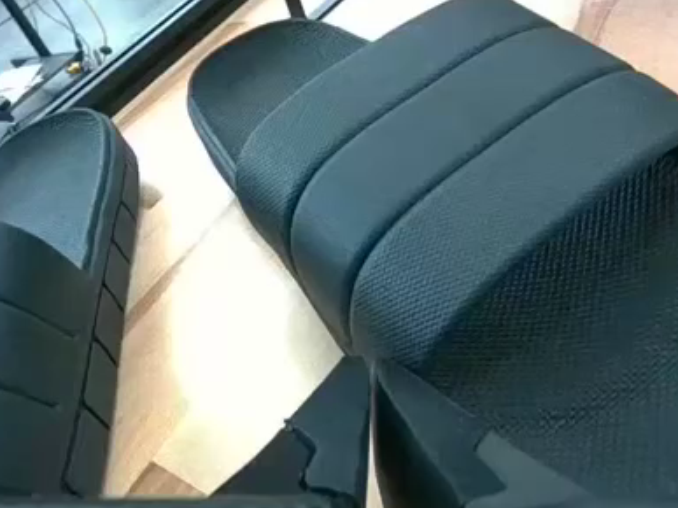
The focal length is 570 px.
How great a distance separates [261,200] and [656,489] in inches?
4.01

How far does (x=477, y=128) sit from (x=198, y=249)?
12.6 cm

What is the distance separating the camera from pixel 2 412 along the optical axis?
127mm

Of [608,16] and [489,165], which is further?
[608,16]

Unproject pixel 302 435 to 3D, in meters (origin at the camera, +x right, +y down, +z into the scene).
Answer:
(-0.005, 0.023, 0.071)

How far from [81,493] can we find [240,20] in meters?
0.320

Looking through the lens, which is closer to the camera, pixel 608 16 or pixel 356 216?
pixel 356 216

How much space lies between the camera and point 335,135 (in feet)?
0.438

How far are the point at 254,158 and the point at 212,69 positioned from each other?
0.108 m

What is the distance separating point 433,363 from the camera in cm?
11.1

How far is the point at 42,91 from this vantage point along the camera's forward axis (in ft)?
7.331

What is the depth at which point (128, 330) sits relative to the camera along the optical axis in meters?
0.194

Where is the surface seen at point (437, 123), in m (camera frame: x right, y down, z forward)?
(0.021, -0.028, 0.127)

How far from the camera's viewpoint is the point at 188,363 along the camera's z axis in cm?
17.4

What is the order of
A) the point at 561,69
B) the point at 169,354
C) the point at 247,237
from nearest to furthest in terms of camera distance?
1. the point at 561,69
2. the point at 169,354
3. the point at 247,237

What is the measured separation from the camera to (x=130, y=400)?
0.171 m

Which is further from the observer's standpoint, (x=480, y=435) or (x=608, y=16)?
(x=608, y=16)

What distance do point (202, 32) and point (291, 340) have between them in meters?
0.277

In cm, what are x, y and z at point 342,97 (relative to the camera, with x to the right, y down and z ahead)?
(0.1, -3.8, 13.9)

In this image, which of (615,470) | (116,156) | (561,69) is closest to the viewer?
(615,470)

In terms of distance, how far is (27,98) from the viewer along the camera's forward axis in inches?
86.59

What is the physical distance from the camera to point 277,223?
0.137m
